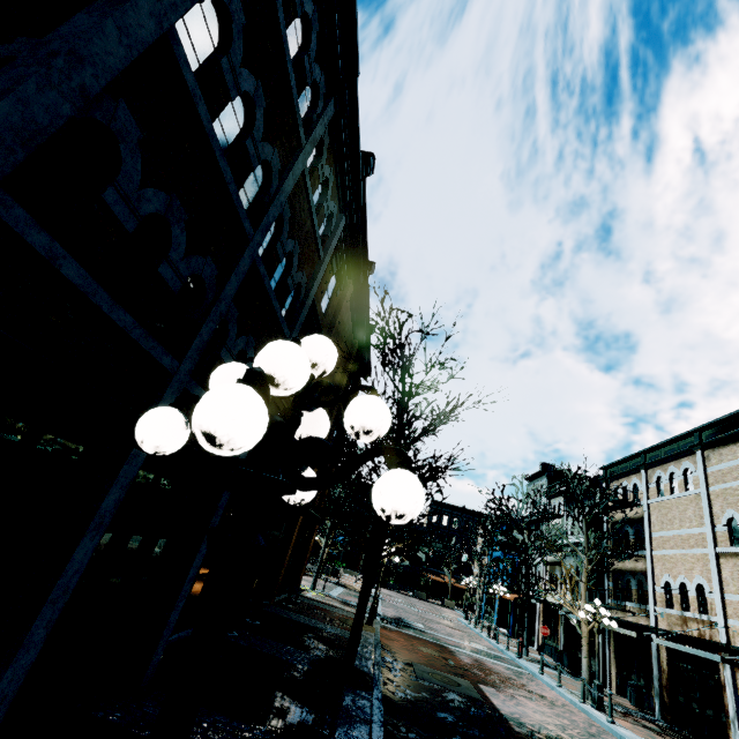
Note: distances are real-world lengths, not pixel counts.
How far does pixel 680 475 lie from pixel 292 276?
20.7 meters

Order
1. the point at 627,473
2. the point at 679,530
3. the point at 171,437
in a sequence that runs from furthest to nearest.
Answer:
1. the point at 627,473
2. the point at 679,530
3. the point at 171,437

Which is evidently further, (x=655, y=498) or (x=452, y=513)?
(x=452, y=513)

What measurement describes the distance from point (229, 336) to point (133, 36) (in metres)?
3.84

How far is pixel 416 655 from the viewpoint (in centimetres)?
1456

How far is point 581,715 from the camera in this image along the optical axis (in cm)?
1305

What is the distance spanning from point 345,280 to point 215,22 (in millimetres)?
10857

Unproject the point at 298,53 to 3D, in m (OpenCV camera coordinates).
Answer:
(-1.26, -5.59, 6.54)

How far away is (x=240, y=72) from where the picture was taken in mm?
4918

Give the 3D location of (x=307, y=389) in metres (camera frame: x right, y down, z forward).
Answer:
(-0.34, 0.11, 2.01)

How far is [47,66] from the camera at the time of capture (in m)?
2.65

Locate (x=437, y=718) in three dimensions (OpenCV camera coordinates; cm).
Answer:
(158, 815, 862)

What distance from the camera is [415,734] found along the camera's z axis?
7426 mm

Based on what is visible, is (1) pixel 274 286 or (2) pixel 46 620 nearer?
(2) pixel 46 620

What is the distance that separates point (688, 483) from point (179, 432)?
2316cm

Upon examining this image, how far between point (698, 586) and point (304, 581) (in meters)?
23.5

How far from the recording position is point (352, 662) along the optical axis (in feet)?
30.3

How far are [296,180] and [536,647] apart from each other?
114ft

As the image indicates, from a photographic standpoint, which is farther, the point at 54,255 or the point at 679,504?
the point at 679,504

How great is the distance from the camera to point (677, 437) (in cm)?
1828

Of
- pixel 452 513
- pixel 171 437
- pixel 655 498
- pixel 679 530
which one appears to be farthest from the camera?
pixel 452 513

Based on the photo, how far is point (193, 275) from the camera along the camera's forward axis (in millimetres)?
5129

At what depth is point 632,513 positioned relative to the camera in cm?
2095
